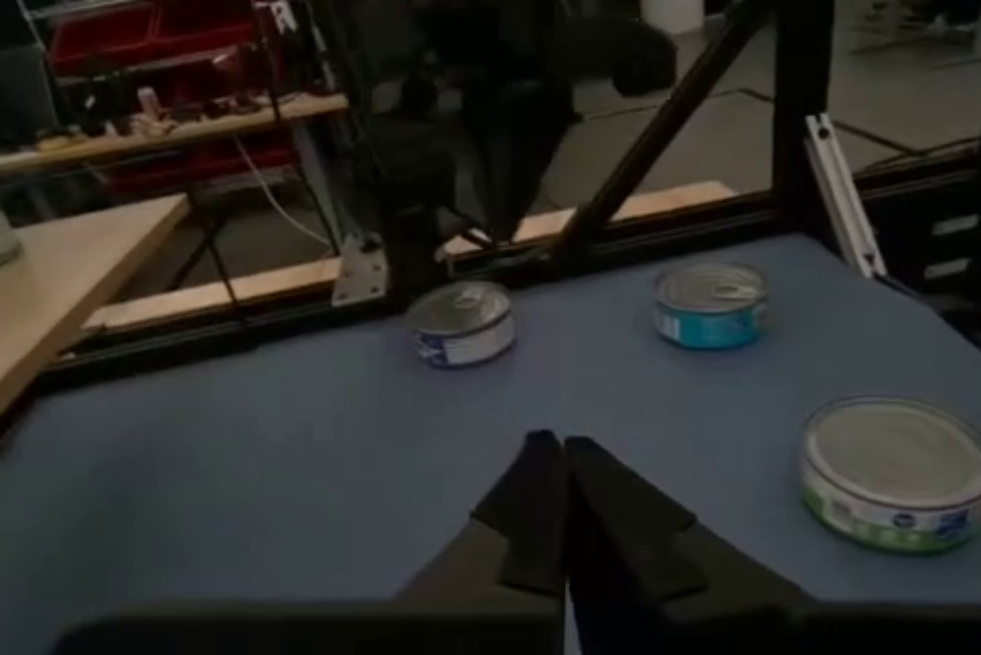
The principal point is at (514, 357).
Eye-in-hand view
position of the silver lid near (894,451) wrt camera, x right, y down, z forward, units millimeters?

(186, 46, 317)

